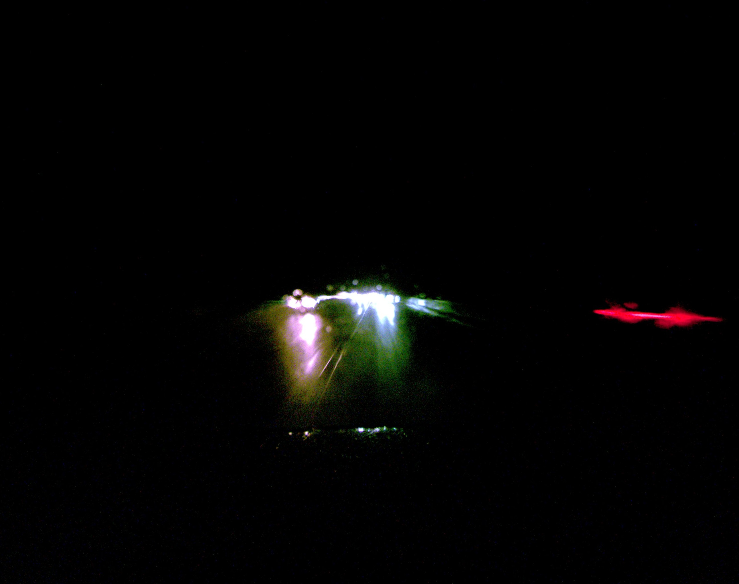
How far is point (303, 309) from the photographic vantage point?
77.4 ft

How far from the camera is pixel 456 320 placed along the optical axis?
1268cm

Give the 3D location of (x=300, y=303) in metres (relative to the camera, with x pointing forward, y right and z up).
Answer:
(23.64, -6.38, -0.77)

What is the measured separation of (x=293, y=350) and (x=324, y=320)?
827 cm

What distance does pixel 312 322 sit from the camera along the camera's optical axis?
15.0 metres

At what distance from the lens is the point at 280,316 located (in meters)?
19.6

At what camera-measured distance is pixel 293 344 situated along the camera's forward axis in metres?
8.66

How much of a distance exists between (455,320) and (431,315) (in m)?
4.19

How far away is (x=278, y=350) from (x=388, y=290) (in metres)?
5.46

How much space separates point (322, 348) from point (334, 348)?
376 mm

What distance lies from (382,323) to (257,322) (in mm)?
7952

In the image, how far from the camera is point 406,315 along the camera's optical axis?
57.7ft

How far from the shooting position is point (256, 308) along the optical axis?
26128 mm

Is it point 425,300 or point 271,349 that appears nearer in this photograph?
point 271,349

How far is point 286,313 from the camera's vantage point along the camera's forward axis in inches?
921

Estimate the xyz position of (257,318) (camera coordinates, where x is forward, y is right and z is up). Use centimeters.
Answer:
(1847, -807, -170)

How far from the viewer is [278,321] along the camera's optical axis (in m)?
16.4

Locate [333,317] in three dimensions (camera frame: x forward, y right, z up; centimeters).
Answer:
(1779, -259, -154)

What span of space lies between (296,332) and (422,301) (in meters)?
14.2
